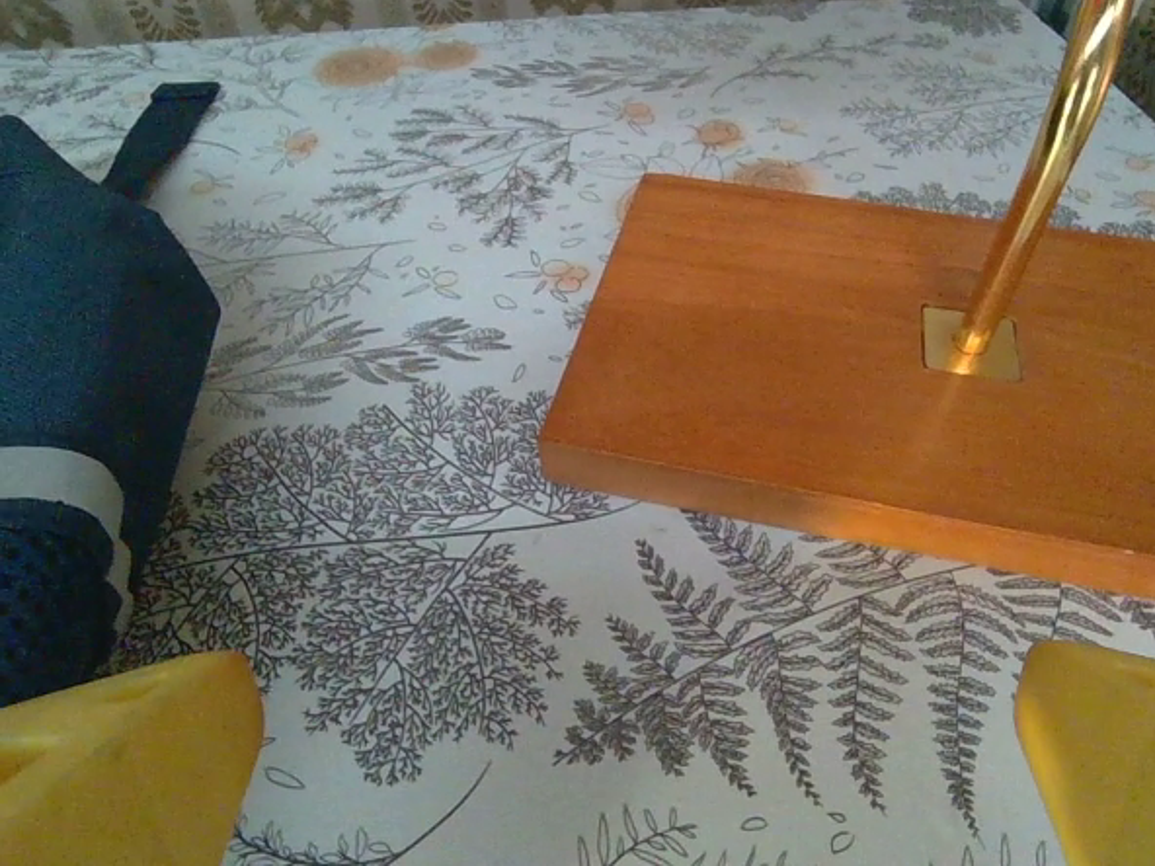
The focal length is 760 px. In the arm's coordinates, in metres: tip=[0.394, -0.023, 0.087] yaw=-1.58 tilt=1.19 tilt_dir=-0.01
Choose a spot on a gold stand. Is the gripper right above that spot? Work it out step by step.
Gold stand: pixel (1054, 143)
Where the gripper would land: (642, 836)
Gap right in the image ≈ 0.092 m
Gap up in the image ≈ 0.112 m
Image right, in the arm's axes = (cos(yaw), sin(yaw)) = (cos(-1.58), sin(-1.58)) = (-0.009, -1.000)
Image up, in the arm's axes = (-sin(yaw), cos(yaw)) = (1.000, -0.009)
Move = gap right × image right + gap up × image up = 0.092 × (-0.009, -1.000) + 0.112 × (1.000, -0.009) = (0.111, -0.093) m
Goal = tip + move = (0.394, -0.023) + (0.111, -0.093) = (0.505, -0.116) m
Length of the move = √(0.111² + (-0.093)²) = 0.145 m
Lined up (within 0.02 m)? 0.145 ≥ 0.02, so no
